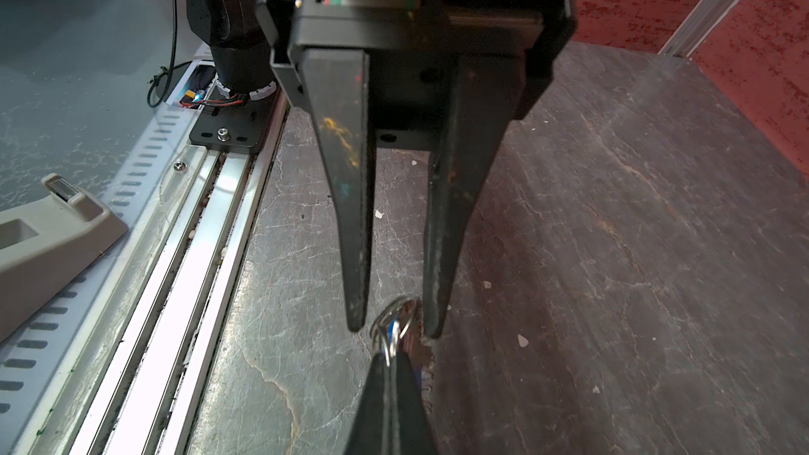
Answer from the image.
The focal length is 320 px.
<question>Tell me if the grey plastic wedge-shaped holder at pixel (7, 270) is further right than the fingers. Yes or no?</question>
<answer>no</answer>
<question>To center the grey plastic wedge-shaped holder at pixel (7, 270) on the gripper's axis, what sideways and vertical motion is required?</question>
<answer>23.8 cm left, then 4.1 cm down.</answer>
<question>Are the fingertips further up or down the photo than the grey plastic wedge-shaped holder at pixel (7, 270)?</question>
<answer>Down.</answer>
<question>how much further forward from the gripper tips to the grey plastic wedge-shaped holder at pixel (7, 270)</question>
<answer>9.5 cm forward.</answer>
